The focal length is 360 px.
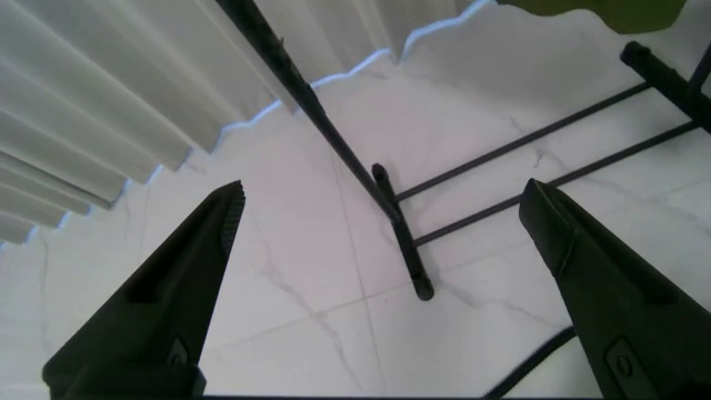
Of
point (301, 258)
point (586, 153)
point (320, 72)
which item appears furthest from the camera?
point (320, 72)

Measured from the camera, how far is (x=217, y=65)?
3.970 feet

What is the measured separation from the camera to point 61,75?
42.26 inches

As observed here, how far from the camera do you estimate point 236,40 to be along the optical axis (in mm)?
1070

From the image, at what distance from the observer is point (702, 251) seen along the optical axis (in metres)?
0.695

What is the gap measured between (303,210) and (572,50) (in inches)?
35.56

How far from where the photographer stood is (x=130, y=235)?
55.70 inches

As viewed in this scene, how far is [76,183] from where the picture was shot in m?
1.411

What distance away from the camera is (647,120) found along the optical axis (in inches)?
33.07

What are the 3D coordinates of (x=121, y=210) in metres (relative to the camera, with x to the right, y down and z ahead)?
(-0.968, 0.031, 1.507)

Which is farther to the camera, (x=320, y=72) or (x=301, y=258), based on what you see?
(x=320, y=72)

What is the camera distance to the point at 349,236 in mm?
1024

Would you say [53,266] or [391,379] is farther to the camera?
[53,266]

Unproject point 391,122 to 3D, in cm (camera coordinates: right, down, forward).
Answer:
(12.4, -25.5, 114.8)

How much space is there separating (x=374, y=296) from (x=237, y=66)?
88.7 centimetres

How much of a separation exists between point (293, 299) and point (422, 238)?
39.3 centimetres

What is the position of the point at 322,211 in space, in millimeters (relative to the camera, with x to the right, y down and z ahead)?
(-90, 26, 1098)

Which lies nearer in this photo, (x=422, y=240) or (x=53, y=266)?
(x=422, y=240)

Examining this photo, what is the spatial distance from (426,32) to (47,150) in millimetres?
1407

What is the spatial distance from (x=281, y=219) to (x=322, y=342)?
409 millimetres

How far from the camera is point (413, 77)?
1200 millimetres

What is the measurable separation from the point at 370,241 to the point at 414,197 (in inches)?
6.78

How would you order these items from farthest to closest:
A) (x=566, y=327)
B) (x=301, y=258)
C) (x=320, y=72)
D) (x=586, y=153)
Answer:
(x=320, y=72) > (x=301, y=258) > (x=586, y=153) > (x=566, y=327)
